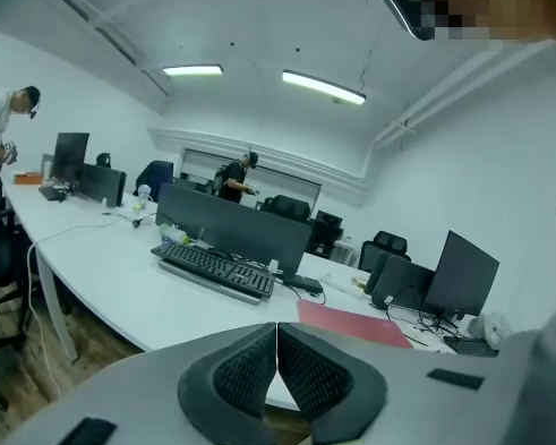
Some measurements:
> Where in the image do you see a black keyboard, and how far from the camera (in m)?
(212, 272), 0.51 meters
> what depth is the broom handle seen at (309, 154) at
broom handle not found
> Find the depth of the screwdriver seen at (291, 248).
screwdriver not visible
